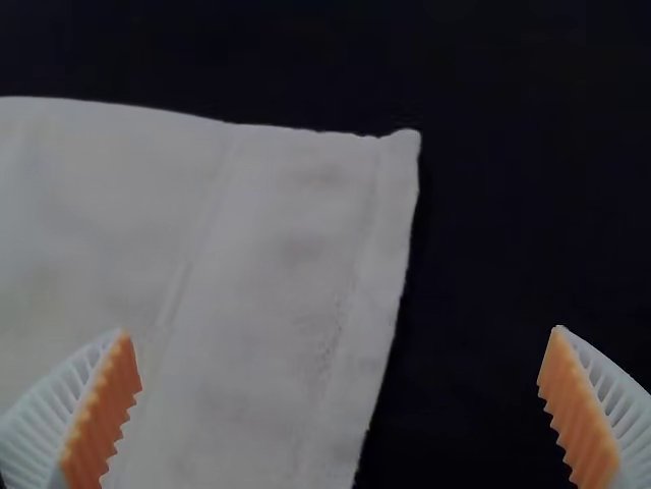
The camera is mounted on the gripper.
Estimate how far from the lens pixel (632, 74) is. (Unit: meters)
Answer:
0.260 meters.
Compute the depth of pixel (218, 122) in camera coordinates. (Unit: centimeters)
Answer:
26.7 centimeters.
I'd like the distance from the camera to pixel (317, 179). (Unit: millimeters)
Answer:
241 millimeters.
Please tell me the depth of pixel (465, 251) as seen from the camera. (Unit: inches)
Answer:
8.6 inches.
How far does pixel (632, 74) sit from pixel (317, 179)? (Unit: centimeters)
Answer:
19.2 centimeters.
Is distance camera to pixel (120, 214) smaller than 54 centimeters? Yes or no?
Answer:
Yes.
